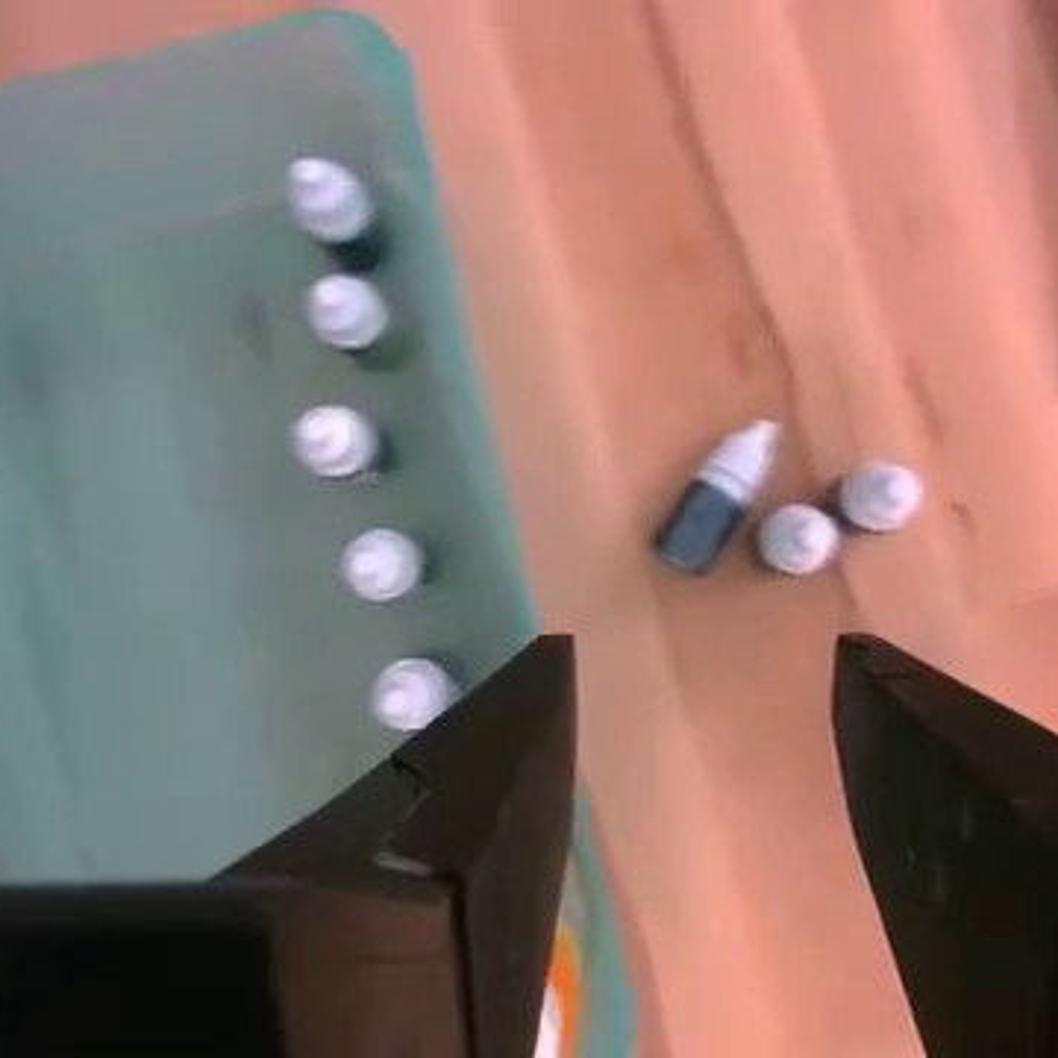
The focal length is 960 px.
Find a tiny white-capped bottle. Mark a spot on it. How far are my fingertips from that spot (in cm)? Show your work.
Where the fingertips would meet: at (724, 686), depth ≈ 10.9 cm
Tiny white-capped bottle: at (386, 562), depth ≈ 23.6 cm
Ahead = object depth − fingertip depth = 23.6 − 10.9 = 12.7 cm
Right of the fingertips ≈ -7.1 cm
Down from the fingertips ≈ -0.9 cm
Total distance = √(ahead² + right² + down²) = √(12.7² + (-7.1)² + (-0.9)²) = 14.6 cm
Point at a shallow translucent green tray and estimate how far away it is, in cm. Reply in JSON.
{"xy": [39, 648], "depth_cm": 27.3}
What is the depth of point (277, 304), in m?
0.282
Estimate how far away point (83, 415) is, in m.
0.279
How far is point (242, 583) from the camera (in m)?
0.276
